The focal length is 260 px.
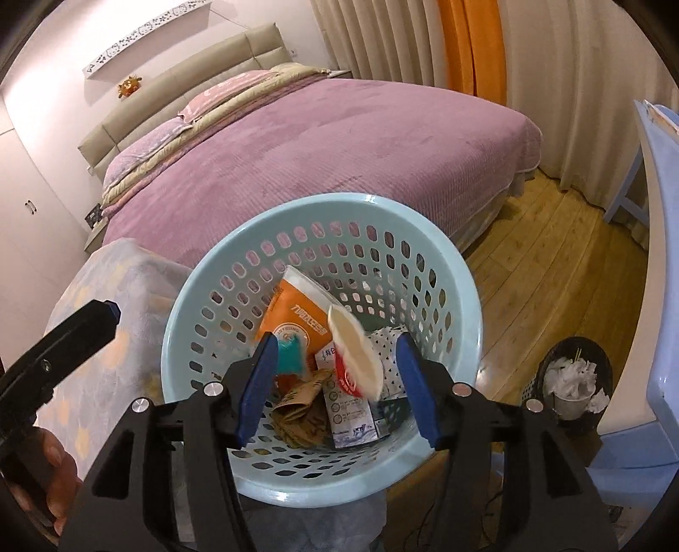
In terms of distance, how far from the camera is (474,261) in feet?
3.106

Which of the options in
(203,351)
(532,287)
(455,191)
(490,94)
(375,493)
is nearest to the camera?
(375,493)

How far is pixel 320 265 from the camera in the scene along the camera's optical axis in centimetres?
32.3

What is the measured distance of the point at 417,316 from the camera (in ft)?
0.928

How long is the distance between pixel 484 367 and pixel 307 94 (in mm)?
1558

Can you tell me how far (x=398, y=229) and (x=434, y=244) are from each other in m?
0.046

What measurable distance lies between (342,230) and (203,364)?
0.206 m

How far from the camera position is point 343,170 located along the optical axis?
1.964 feet

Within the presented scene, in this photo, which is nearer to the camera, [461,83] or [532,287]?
[532,287]

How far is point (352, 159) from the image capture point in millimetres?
622

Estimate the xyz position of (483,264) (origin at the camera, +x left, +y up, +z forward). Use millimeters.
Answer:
(-572, 48, 928)

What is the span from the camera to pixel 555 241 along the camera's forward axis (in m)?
0.886

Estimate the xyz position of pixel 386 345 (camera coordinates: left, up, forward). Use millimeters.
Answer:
(-57, -84, 309)

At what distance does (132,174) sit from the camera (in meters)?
1.125

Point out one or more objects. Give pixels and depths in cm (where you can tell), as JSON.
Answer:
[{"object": "wooden floor", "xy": [552, 276], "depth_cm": 80.6}, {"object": "light blue perforated basket", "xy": [425, 238], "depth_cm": 20.4}, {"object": "patterned blanket", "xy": [110, 289]}, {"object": "orange cup", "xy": [297, 316], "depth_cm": 29.2}, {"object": "purple cover", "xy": [340, 140], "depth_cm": 70.8}, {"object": "teal bag", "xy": [292, 355], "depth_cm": 27.6}]

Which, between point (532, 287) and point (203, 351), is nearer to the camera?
point (203, 351)

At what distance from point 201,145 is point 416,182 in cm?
131.2

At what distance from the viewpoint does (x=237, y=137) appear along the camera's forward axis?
3.426ft
